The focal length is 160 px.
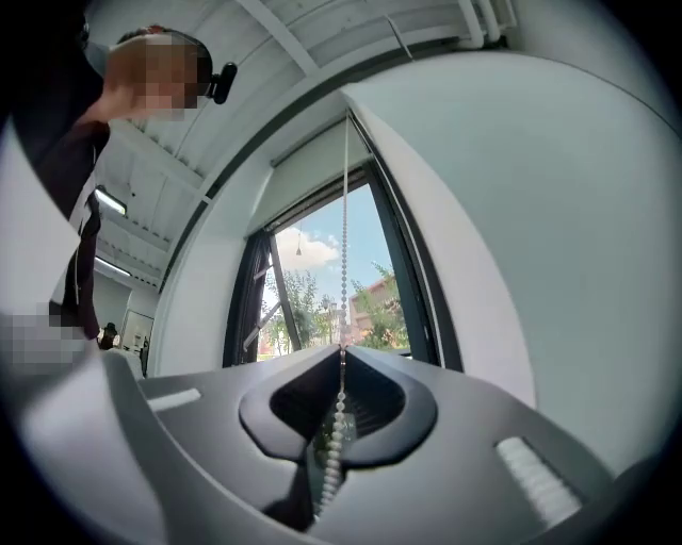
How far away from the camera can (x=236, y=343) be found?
0.539m

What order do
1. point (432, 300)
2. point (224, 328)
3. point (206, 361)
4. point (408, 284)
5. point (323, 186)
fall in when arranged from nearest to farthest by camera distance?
point (432, 300)
point (408, 284)
point (206, 361)
point (224, 328)
point (323, 186)

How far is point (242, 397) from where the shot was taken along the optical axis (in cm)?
4.4

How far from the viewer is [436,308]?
25.7cm

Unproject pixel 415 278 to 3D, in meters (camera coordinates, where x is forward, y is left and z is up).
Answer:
(0.328, -0.148, -0.018)

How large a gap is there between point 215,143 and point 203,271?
4.923 ft

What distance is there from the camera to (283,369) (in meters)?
0.068

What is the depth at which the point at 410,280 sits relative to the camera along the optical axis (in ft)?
1.091

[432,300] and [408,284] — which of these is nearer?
[432,300]

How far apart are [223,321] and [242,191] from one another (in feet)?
2.427

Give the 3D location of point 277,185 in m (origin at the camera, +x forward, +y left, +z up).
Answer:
(0.871, 0.412, 0.510)

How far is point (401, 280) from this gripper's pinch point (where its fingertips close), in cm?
27.3

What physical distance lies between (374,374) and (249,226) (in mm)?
967

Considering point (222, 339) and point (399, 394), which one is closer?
point (399, 394)

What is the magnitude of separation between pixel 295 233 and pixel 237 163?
118.6 centimetres

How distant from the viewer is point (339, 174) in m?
0.602

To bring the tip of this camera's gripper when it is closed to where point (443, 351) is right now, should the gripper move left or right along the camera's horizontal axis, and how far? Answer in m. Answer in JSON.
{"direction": "right", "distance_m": 0.169}

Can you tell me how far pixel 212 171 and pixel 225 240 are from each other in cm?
117.9

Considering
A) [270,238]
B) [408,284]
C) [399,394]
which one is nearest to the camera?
[399,394]

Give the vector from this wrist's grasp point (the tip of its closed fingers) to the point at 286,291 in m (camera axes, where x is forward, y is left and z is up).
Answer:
(0.714, 0.308, -0.061)

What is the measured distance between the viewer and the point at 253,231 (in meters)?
0.783

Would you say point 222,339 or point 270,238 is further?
point 270,238

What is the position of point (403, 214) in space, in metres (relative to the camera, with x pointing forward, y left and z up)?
(0.371, -0.141, 0.135)

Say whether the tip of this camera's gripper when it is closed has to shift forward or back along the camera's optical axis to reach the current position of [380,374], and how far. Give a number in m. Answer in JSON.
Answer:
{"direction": "back", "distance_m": 0.037}

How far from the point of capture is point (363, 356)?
0.289ft

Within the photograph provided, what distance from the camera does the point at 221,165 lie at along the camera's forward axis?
3.674 ft

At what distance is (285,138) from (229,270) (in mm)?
1066
